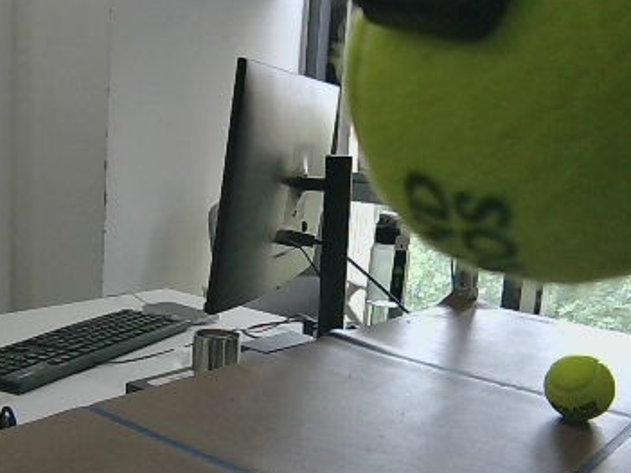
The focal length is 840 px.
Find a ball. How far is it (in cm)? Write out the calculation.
Location: (577, 380)
Edges: (558, 361), (602, 413)
Size in the image = √((602 - 558)² + (413 - 361)²) = 68 px
True size ≈ 6.5 cm
Distance from the camera = focal length · true size / size in the image = 840 · 6.5 / 68 = 80.3 cm
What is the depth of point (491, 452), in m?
0.75
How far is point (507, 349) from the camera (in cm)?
110.8
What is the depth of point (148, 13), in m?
2.45
